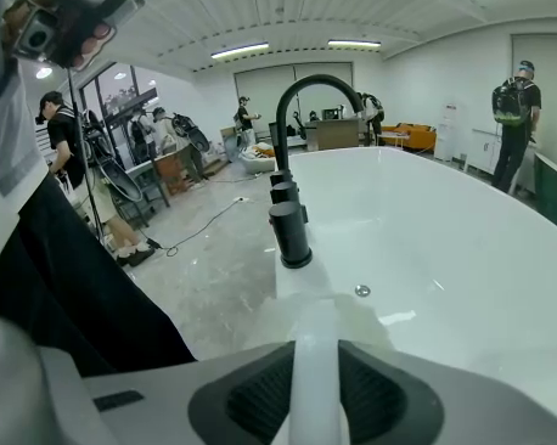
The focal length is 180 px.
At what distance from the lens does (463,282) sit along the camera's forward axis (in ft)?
1.423

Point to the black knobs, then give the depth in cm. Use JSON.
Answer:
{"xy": [288, 232], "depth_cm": 23.9}

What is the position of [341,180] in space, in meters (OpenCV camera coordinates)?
(0.386, -0.274, 1.109)

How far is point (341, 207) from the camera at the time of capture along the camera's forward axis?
1142 millimetres

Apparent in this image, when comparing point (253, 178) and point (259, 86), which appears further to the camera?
point (259, 86)

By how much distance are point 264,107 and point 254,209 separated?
4.648 metres

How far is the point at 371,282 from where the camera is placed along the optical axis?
718 mm

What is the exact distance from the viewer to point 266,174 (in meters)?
3.174

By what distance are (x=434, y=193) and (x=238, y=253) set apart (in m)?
1.267

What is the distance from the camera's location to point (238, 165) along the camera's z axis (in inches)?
175.55

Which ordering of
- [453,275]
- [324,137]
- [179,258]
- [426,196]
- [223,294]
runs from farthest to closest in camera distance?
[324,137]
[179,258]
[223,294]
[426,196]
[453,275]

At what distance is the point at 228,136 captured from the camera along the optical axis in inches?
187.52

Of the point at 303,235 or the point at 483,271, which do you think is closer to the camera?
the point at 303,235

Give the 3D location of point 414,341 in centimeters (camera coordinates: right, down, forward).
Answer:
(45.9, 40.8, 43.8)

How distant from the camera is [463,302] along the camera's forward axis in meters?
0.414

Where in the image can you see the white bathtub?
(510,281)

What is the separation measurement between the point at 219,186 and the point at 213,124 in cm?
318.2

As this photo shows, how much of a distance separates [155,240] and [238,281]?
1.462 metres

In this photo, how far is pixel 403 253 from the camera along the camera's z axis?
2.608 feet
